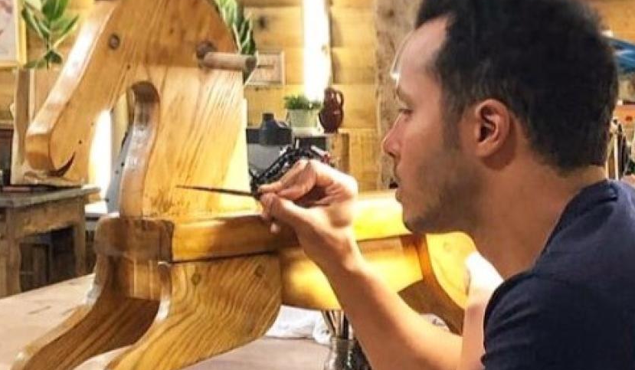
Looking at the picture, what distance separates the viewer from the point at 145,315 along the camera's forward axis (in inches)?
57.8

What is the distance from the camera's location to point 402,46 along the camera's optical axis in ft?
3.43

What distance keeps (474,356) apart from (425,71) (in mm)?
281

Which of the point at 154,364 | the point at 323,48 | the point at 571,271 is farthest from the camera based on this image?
the point at 323,48

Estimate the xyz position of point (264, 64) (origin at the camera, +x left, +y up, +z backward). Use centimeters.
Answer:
(28, 64, -649)

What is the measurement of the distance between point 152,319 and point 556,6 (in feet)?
2.46

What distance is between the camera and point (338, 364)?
5.48 feet

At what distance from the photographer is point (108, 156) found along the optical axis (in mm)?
6631

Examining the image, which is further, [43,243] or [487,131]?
[43,243]

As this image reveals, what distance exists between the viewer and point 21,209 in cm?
467

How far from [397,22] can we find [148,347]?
3.92m

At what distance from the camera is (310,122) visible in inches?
241

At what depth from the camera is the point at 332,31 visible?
6.40 meters

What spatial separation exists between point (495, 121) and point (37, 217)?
407 centimetres

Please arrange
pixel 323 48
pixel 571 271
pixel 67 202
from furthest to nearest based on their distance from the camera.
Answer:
pixel 323 48 → pixel 67 202 → pixel 571 271

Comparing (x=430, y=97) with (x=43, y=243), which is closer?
(x=430, y=97)

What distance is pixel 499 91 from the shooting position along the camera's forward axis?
2.96 feet

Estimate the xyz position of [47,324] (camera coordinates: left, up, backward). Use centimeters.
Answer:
(51, -26, -232)

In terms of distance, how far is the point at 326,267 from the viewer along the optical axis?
137cm

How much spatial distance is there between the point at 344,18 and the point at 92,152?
16.8ft

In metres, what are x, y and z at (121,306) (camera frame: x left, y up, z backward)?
(0.23, -0.14, -1.44)

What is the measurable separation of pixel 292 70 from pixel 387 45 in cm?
145

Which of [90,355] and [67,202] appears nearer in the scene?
[90,355]
